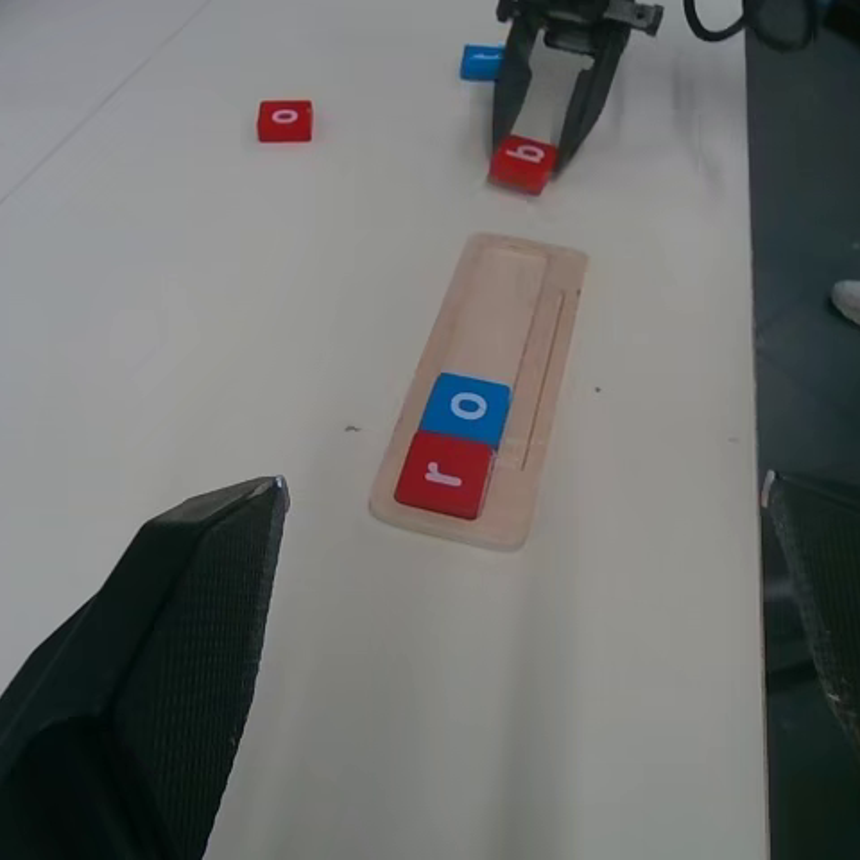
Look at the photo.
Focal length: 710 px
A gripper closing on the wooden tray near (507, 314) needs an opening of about 6.3 cm.
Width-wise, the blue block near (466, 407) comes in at 3.3 cm.
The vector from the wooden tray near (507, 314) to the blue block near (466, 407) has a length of 6.5 cm.
